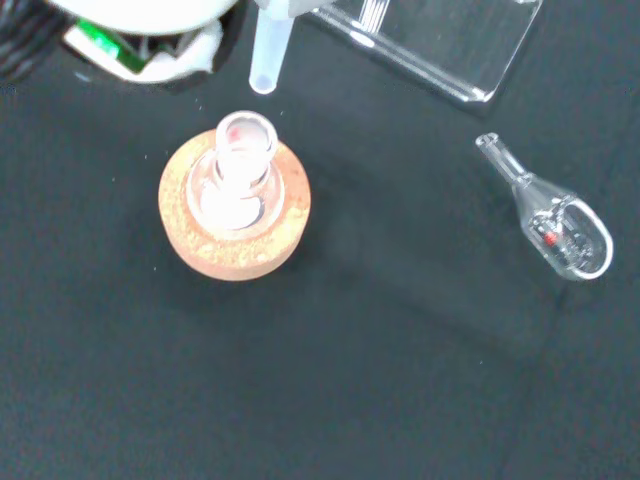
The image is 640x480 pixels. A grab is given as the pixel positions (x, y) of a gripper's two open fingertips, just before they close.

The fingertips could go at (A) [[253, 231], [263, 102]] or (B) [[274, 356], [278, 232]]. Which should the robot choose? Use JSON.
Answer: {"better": "A", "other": "finger_hits_object"}

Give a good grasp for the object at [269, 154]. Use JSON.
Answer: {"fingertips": [[179, 115], [322, 164]]}

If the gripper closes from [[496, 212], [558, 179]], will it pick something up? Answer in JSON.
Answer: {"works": true}

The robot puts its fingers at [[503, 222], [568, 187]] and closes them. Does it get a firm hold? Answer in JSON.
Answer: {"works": true}

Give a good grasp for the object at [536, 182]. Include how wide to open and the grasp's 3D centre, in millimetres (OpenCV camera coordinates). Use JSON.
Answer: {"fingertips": [[507, 231], [561, 184]], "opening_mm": 50, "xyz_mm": [129, -20, 373]}

